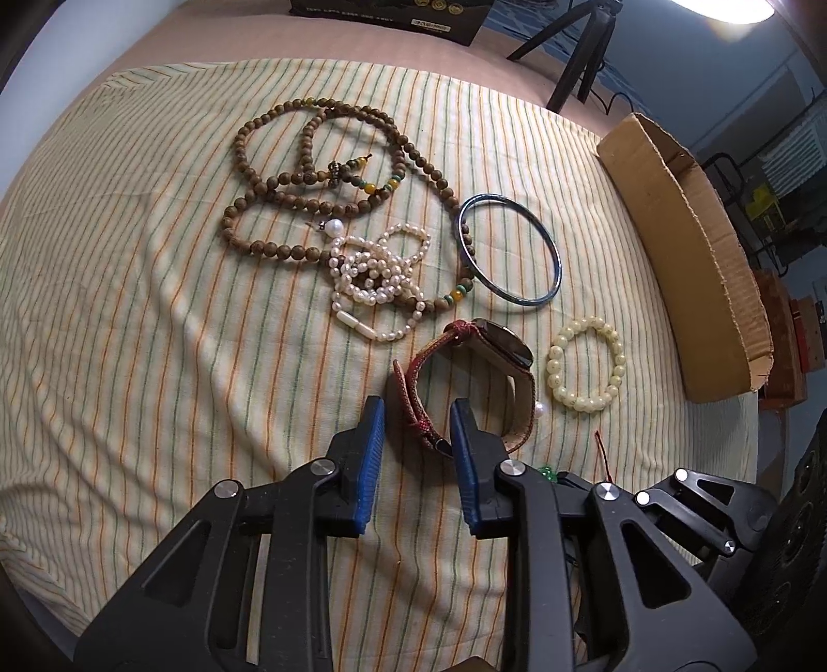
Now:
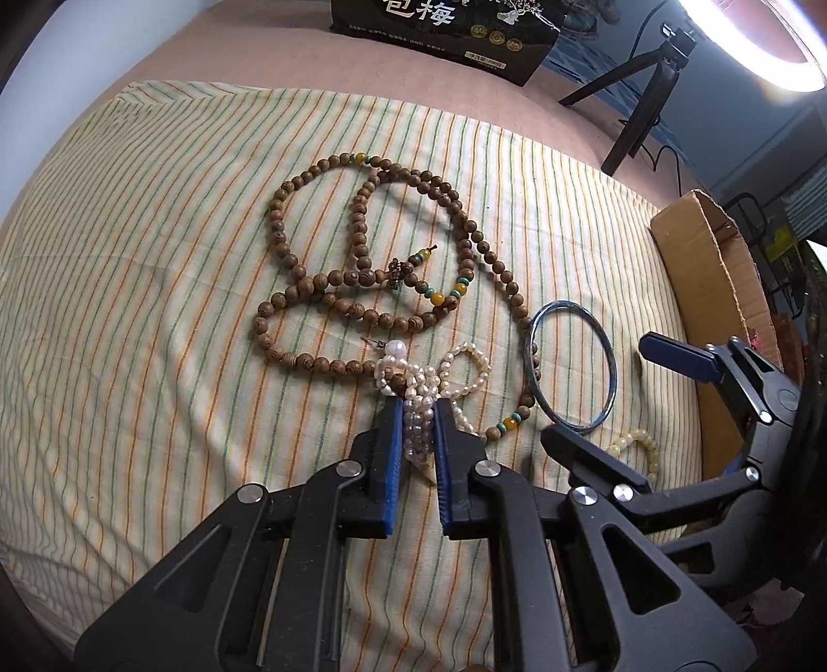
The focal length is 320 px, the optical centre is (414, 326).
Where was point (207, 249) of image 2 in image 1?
[184, 175]
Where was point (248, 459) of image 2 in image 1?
[205, 327]
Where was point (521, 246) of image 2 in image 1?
[454, 157]
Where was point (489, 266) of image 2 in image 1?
[420, 170]
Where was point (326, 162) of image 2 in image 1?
[281, 106]
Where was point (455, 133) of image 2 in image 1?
[395, 80]
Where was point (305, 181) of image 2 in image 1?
[264, 121]
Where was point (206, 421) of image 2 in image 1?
[172, 298]
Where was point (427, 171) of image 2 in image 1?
[367, 106]
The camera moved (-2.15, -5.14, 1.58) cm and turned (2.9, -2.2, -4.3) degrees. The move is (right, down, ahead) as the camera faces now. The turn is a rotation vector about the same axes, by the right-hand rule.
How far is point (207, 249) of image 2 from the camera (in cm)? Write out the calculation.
In image 1: (184, 175)
Lens distortion: too large to triangulate
Estimated depth ≈ 12.3 cm
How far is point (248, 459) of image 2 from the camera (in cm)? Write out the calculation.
In image 1: (205, 327)
Lens distortion: too large to triangulate
Estimated depth ≈ 10.3 cm
